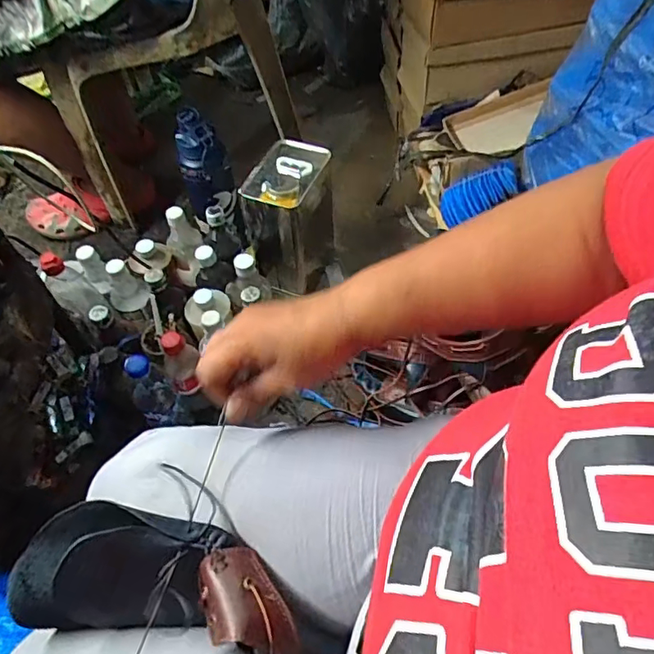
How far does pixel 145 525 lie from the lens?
0.339m

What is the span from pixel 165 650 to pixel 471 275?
0.309m

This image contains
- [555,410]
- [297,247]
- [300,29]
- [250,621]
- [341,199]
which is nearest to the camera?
[555,410]

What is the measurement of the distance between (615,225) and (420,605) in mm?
219

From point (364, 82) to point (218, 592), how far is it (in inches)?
49.47

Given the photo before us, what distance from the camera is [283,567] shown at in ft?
1.154

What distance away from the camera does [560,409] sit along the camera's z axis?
180 mm

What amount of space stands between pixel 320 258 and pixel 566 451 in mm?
899

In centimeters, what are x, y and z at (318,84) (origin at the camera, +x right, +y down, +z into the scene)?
(-2.2, -62.7, 136.1)

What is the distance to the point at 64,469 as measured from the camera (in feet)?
2.600

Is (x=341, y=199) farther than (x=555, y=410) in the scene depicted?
Yes

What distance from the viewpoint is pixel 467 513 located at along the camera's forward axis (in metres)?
0.230

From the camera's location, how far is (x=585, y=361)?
0.617 feet

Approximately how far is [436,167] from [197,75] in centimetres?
82.2

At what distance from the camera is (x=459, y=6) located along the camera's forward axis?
87.8 cm

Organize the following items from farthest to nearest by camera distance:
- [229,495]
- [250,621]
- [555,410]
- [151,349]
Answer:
1. [151,349]
2. [229,495]
3. [250,621]
4. [555,410]

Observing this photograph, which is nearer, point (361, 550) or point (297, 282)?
point (361, 550)

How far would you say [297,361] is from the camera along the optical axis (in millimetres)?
366

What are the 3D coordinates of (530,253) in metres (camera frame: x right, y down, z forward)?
(0.128, -0.046, 0.332)

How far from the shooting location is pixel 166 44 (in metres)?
0.836

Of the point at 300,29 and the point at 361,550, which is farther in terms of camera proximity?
the point at 300,29

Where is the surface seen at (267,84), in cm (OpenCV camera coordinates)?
(-11.4, -46.5, 101.3)

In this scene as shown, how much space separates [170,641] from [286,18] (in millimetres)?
1435
